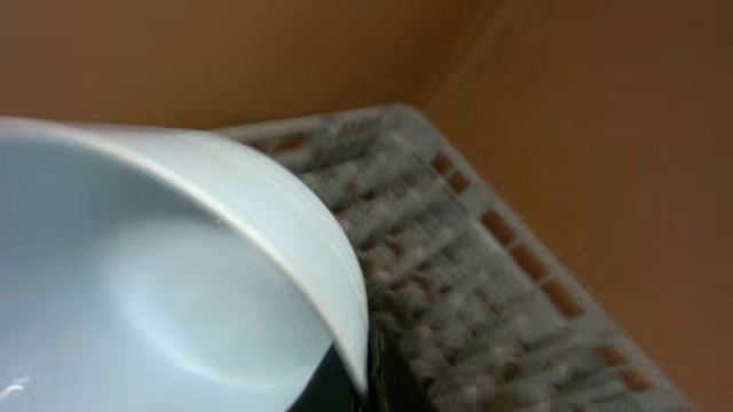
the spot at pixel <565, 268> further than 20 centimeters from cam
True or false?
True.
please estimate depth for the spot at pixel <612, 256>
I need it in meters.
Approximately 0.446 meters.
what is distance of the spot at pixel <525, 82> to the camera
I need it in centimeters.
Approximately 47.8 centimeters.
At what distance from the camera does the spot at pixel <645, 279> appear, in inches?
Approximately 16.8 inches.
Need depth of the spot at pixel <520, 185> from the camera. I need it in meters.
Approximately 0.508 meters.
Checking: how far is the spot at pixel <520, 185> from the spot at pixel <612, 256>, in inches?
Approximately 5.4 inches.
